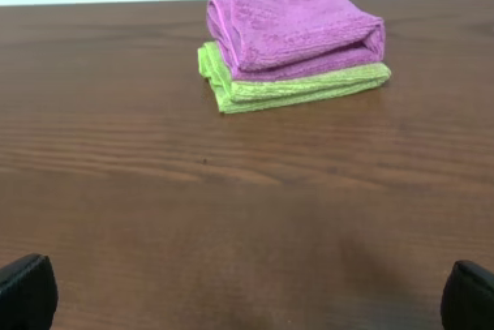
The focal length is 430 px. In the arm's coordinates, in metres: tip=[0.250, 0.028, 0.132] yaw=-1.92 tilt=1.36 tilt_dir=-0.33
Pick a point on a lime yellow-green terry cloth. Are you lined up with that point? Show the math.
Lime yellow-green terry cloth: pixel (240, 95)
Where the gripper would land, going straight down: below the image
Gap right in the image ~ -0.014 m
Gap up in the image ~ 0.255 m
Image right, in the arm's axes = (cos(yaw), sin(yaw)) = (cos(-1.92), sin(-1.92)) = (-0.342, -0.940)
Image up, in the arm's axes = (-sin(yaw), cos(yaw)) = (0.940, -0.342)
Move = gap right * image right + gap up * image up = -0.014 * (-0.342, -0.940) + 0.255 * (0.940, -0.342) = (0.244, -0.074) m
Target = tip + move = (0.250, 0.028) + (0.244, -0.074) = (0.494, -0.046) m
Distance to move = sqrt(0.244**2 + (-0.074)**2) = 0.255 m
Lined up (within 0.02 m)? 0.255 >= 0.02, so no
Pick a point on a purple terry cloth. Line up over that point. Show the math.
Purple terry cloth: pixel (290, 31)
Where the gripper would land, going straight down: below the image
Gap right in the image ~ 0.032 m
Gap up in the image ~ 0.288 m
Image right, in the arm's axes = (cos(yaw), sin(yaw)) = (cos(-1.92), sin(-1.92)) = (-0.342, -0.940)
Image up, in the arm's axes = (-sin(yaw), cos(yaw)) = (0.940, -0.342)
Move = gap right * image right + gap up * image up = 0.032 * (-0.342, -0.940) + 0.288 * (0.940, -0.342) = (0.260, -0.129) m
Target = tip + move = (0.250, 0.028) + (0.260, -0.129) = (0.510, -0.101) m
Distance to move = sqrt(0.260**2 + (-0.129)**2) = 0.290 m
Already lined up (within 0.02 m)? 0.290 >= 0.02, so no
